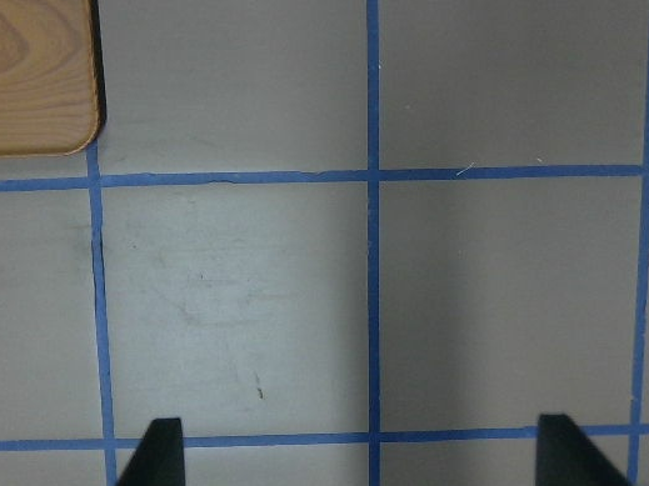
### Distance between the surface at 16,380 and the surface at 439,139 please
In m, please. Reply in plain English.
Just about 0.431 m.

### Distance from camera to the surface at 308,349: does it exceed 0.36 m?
yes

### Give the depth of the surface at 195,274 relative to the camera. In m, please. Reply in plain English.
The surface at 195,274 sits about 0.509 m away.

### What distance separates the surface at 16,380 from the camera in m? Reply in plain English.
It's about 0.517 m away.

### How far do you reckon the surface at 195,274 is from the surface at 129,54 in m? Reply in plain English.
Looks like 0.196 m.

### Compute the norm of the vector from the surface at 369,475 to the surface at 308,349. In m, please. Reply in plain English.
The distance is about 0.133 m.

